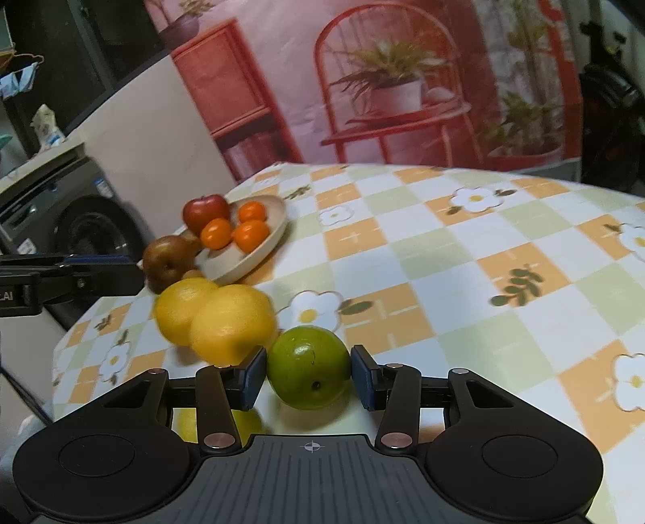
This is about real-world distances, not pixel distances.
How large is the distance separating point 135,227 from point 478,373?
1356 millimetres

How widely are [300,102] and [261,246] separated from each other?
0.61 m

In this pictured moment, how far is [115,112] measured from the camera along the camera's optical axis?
910mm

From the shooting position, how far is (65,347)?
1.184 feet

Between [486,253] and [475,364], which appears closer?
[475,364]

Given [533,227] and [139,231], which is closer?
[533,227]

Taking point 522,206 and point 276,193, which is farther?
point 276,193

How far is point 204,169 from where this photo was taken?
43.32 inches

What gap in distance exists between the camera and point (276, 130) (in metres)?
0.74

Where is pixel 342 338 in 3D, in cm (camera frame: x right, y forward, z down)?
(2.2, 20.0, 3.8)

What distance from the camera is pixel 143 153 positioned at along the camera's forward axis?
103.8cm

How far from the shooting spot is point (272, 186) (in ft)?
1.63

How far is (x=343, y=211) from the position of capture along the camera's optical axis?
1.101 feet

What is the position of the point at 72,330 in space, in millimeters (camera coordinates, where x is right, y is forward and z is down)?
(-411, 396, 85)

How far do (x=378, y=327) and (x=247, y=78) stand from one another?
2.465ft

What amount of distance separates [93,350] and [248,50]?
2.472 feet

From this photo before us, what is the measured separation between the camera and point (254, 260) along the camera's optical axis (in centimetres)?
28.4
